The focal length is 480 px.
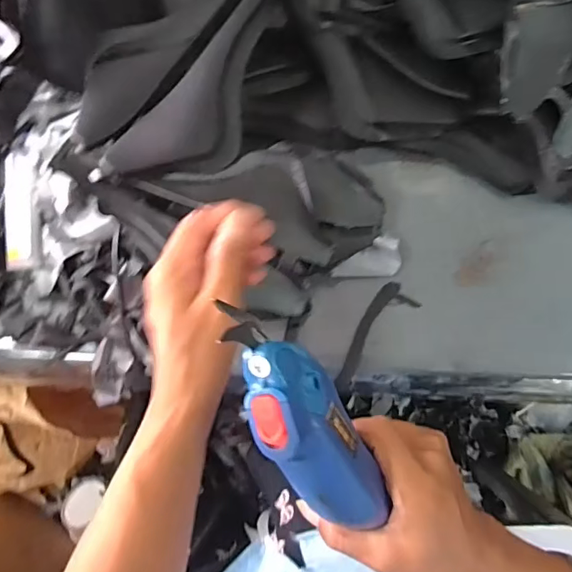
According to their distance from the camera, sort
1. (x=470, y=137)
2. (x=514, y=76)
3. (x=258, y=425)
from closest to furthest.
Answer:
(x=258, y=425) < (x=514, y=76) < (x=470, y=137)

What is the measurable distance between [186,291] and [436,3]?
32.8cm

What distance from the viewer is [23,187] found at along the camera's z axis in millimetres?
455

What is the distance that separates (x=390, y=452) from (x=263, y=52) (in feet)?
1.16

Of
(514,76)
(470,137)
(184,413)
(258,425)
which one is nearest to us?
(258,425)

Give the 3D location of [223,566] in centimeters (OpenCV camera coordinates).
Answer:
(-6.5, 29.8, 54.5)

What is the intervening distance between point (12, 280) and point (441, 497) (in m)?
0.41

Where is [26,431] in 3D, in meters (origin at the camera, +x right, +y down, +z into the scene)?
(-0.547, 0.304, 1.086)

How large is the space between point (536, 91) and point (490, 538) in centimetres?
33.0

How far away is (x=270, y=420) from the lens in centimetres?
22.2

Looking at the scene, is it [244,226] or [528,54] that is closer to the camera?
[244,226]

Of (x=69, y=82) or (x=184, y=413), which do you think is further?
(x=69, y=82)

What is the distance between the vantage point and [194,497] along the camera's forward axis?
0.33 meters

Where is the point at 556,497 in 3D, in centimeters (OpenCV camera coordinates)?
(56.7, 44.0, 101.0)

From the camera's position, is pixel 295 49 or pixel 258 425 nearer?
pixel 258 425

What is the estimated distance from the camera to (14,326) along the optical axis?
0.45 meters

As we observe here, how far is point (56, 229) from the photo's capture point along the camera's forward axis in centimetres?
44.7

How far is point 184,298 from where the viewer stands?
286mm

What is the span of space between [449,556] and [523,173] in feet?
1.02

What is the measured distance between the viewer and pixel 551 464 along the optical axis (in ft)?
3.36

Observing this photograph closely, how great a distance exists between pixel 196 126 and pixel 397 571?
345 millimetres

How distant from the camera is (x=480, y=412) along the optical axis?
40.25 inches

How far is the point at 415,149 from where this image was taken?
0.45m
